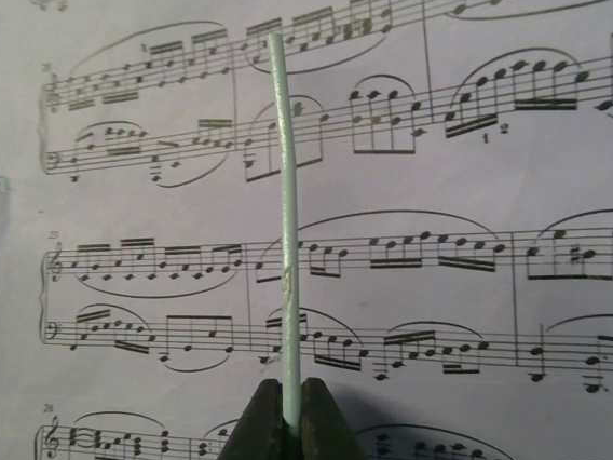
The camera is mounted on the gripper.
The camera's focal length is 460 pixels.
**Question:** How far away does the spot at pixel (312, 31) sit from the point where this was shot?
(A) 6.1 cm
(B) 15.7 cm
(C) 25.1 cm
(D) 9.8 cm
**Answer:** D

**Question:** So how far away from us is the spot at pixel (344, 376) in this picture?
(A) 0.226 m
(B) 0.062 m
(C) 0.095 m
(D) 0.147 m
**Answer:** C

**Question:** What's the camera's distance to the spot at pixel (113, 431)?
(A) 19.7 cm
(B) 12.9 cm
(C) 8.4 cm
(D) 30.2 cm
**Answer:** B

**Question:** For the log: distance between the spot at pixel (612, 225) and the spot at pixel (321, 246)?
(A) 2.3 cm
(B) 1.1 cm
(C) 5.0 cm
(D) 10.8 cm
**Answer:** C

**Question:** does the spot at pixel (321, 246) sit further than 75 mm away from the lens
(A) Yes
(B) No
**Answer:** A

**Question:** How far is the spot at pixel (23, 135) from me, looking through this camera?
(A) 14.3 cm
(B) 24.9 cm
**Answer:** A

